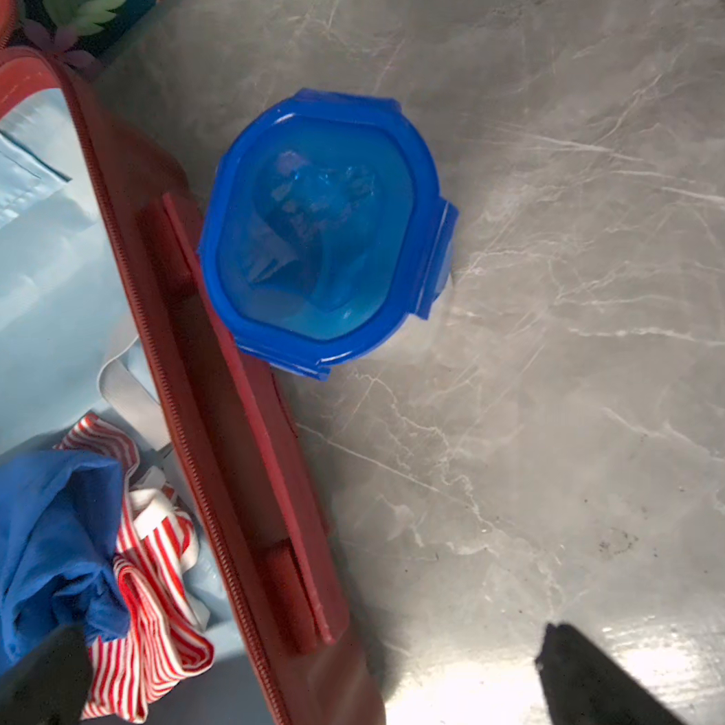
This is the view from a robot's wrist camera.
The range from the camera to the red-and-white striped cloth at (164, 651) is 27.6 centimeters.
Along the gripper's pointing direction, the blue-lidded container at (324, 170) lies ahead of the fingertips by 11.4 centimeters.
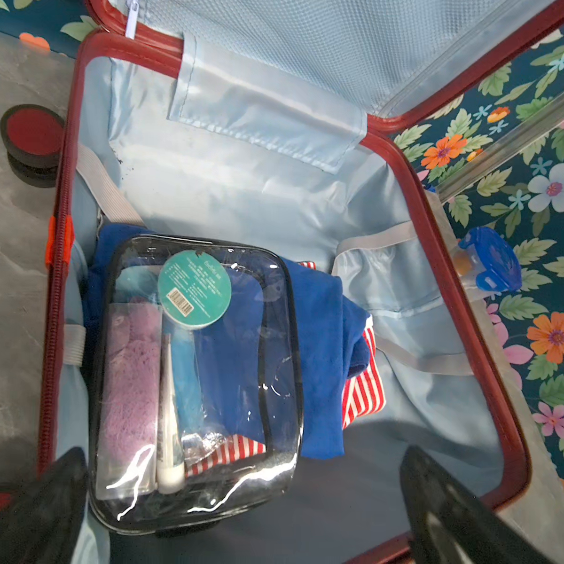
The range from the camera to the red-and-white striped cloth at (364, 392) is 33.1 centimeters.
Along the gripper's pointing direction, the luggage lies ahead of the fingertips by 35.0 centimeters.
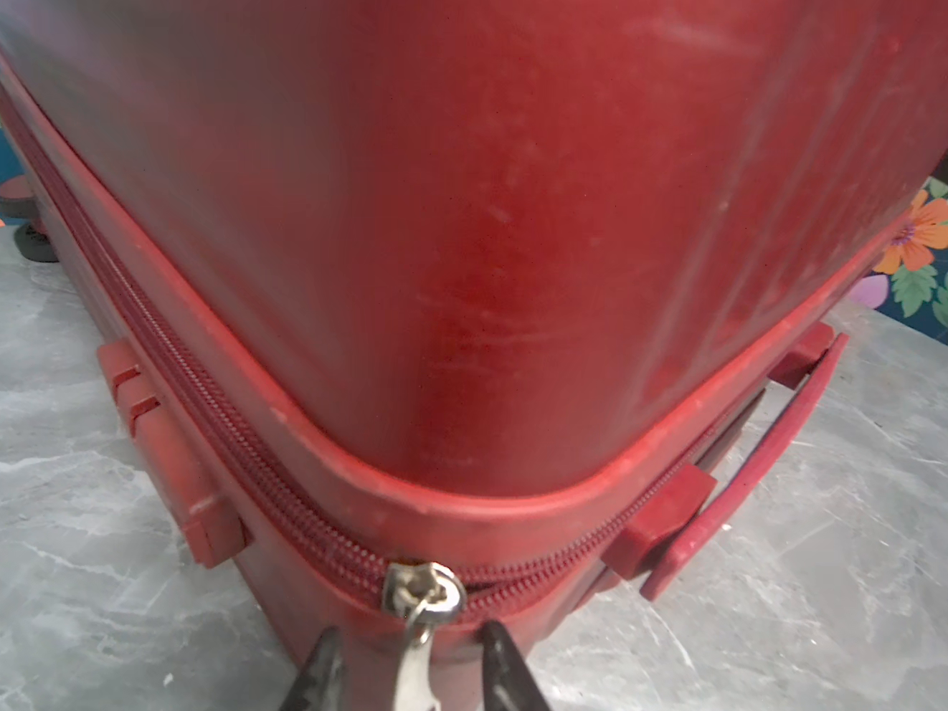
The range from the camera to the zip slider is 7.9 centimeters.
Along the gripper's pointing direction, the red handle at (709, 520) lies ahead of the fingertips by 3.7 centimeters.
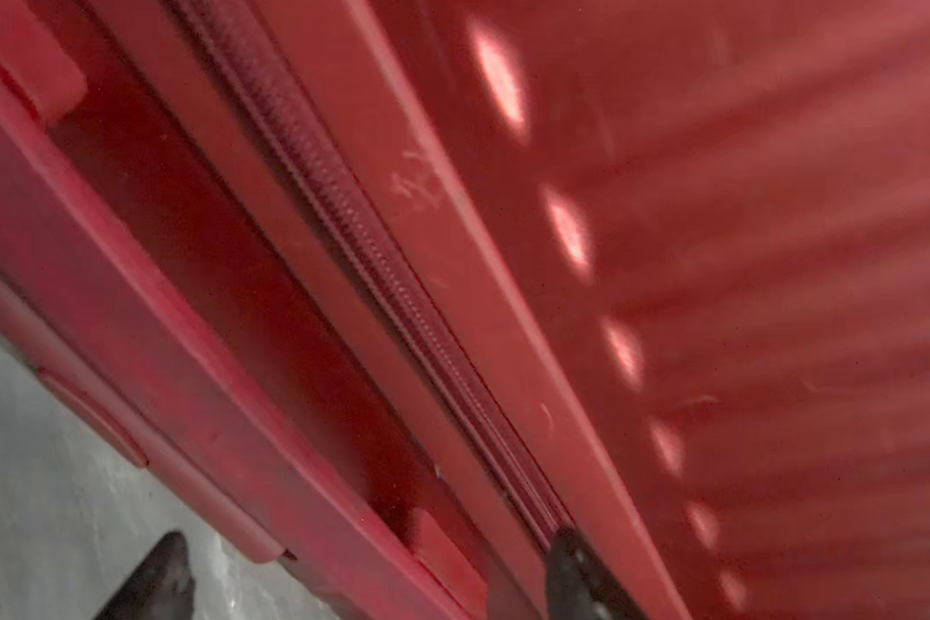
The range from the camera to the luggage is 9.7 centimeters.
